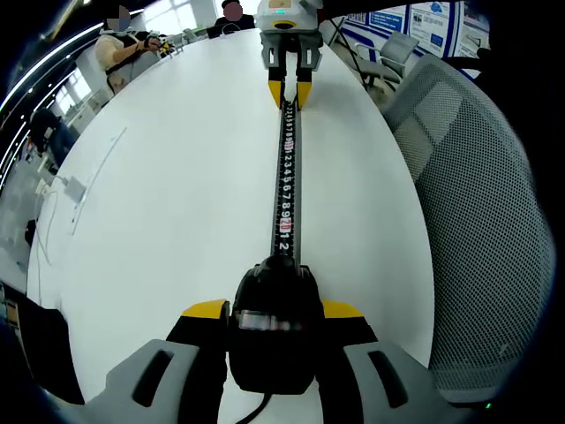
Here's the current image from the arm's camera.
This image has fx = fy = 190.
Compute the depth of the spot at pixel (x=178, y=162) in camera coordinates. about 9.1 in
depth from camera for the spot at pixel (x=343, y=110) about 10.3 in
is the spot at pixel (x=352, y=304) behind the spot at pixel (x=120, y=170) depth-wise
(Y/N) N
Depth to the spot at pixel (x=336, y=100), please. about 10.9 in
